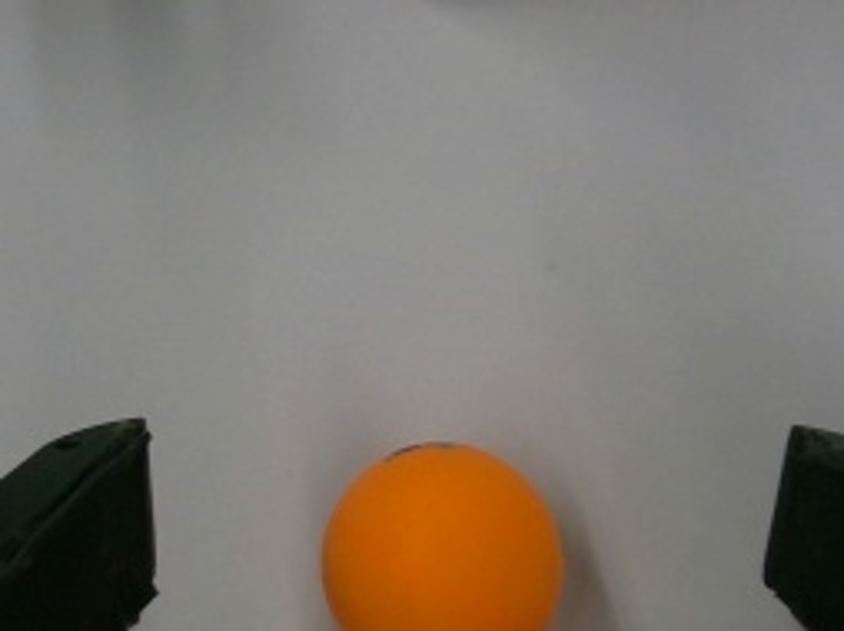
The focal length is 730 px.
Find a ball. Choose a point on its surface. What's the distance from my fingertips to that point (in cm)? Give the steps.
Where the fingertips would meet: at (444, 440), depth ≈ 11.2 cm
Ball: at (443, 559), depth ≈ 11.0 cm
Forward = object depth - fingertip depth = 11.0 - 11.2 = -0.2 cm
Right of the fingertips ≈ 0.0 cm
Down from the fingertips ≈ 1.8 cm
Total distance = √(forward² + right² + down²) = √((-0.2)² + 0.0² + 1.8²) = 1.8 cm
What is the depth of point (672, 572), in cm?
13.6
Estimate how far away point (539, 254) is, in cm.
16.5
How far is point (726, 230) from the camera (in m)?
0.16
